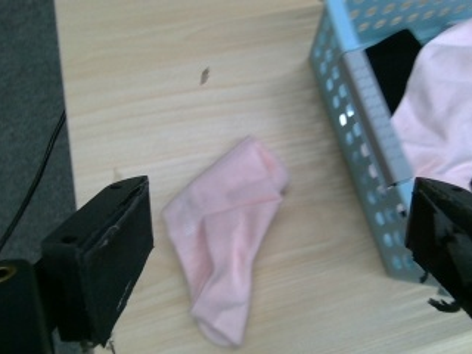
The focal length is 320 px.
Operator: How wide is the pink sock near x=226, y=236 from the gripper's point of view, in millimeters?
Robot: About 70 mm.
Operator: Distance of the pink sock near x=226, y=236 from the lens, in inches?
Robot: About 9.1 in.
